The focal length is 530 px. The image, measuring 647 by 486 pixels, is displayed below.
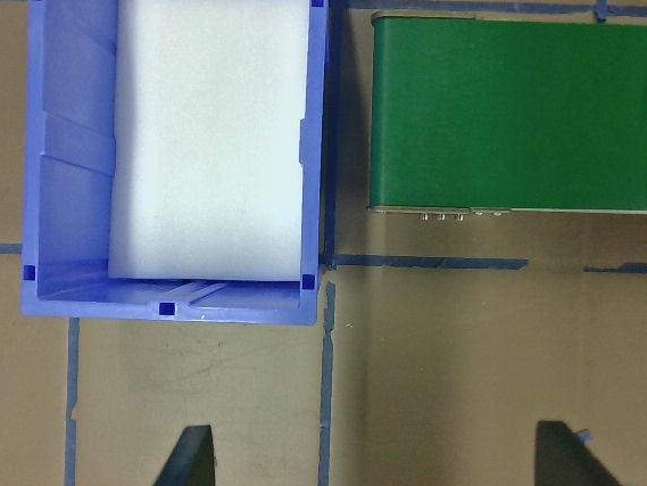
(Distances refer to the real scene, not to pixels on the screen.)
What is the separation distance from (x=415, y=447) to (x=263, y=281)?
0.21 meters

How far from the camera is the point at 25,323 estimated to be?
0.50 m

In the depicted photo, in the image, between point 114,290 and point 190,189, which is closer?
point 114,290

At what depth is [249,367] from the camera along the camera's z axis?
0.50 meters

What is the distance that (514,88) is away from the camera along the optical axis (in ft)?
1.35

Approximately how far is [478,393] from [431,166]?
0.729 ft

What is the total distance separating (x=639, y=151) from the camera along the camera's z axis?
0.41 m

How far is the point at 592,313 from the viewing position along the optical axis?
0.48 metres

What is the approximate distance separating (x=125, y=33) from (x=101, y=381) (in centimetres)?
32.1

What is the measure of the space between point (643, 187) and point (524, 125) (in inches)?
4.12

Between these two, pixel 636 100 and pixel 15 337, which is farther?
pixel 15 337

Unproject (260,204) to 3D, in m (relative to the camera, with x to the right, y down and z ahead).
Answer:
(-0.056, -0.034, 0.469)

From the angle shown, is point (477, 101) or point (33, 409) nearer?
point (477, 101)

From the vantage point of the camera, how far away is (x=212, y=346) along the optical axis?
1.633 feet

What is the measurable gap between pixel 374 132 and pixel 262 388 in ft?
0.85

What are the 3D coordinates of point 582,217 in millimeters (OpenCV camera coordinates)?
(239, -23, 482)

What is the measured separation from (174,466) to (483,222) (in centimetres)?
41.6

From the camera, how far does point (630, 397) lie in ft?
1.59

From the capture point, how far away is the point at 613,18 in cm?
47.8

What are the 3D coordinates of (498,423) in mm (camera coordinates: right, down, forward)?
(164, 170, 490)

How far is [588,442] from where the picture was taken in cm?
48.7
